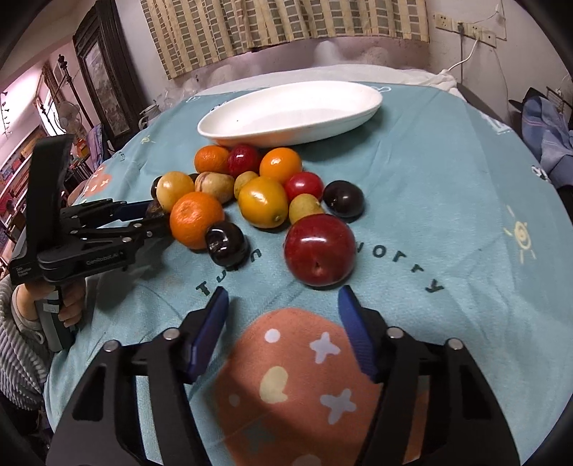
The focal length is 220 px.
1. In the real world, how wide is the big red apple?
Around 1.6 inches
2. What's the depth of the big red apple in this frame?
Around 4.4 inches
